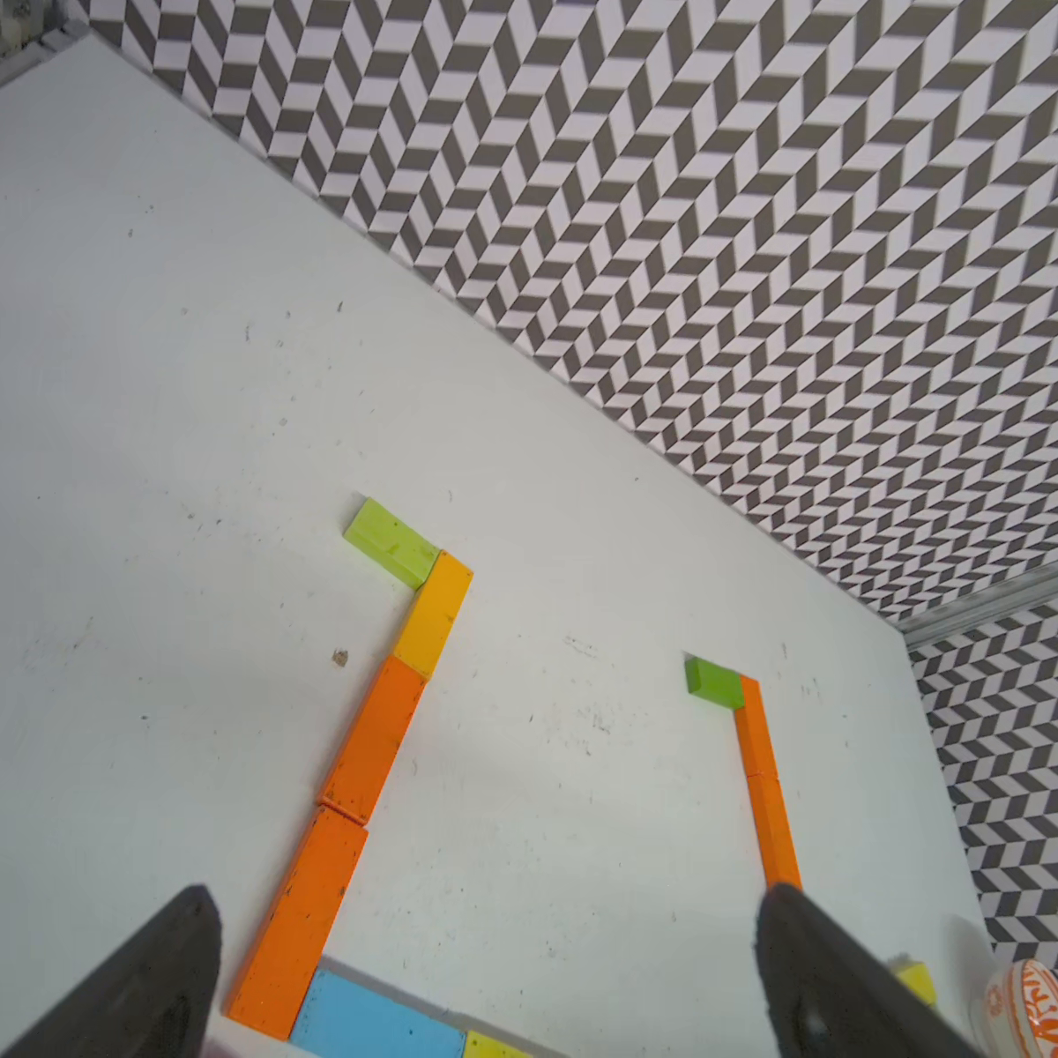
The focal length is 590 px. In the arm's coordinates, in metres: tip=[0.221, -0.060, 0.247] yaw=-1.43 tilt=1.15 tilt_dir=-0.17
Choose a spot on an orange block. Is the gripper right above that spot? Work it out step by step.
Orange block: at (354, 784)
Going straight down, the gripper lands at: (164, 952)
Error right in the image ≈ 0.075 m
Error up in the image ≈ 0.073 m
Image right, in the arm's axes = (cos(yaw), sin(yaw)) = (cos(-1.43), sin(-1.43)) = (0.140, -0.990)
Image up, in the arm's axes = (-sin(yaw), cos(yaw)) = (0.990, 0.140)
Move = error right × image right + error up × image up = 0.075 × (0.140, -0.990) + 0.073 × (0.990, 0.140) = (0.083, -0.064) m
Goal = tip + move = (0.221, -0.060) + (0.083, -0.064) = (0.304, -0.124) m
Length of the move = √(0.083² + (-0.064)²) = 0.105 m
Lined up (within 0.02 m)? 0.105 ≥ 0.02, so no
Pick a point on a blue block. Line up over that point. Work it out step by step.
Blue block: at (354, 1023)
Going straight down, the gripper lands at: (164, 952)
Error right in the image ≈ 0.087 m
Error up in the image ≈ -0.026 m
Image right, in the arm's axes = (cos(yaw), sin(yaw)) = (cos(-1.43), sin(-1.43)) = (0.140, -0.990)
Image up, in the arm's axes = (-sin(yaw), cos(yaw)) = (0.990, 0.140)
Move = error right × image right + error up × image up = 0.087 × (0.140, -0.990) + (-0.026) × (0.990, 0.140) = (-0.014, -0.090) m
Goal = tip + move = (0.221, -0.060) + (-0.014, -0.090) = (0.207, -0.150) m
Length of the move = √((-0.014)² + (-0.090)²) = 0.091 m
Lined up before the move (within 0.02 m)? 0.091 ≥ 0.02, so no
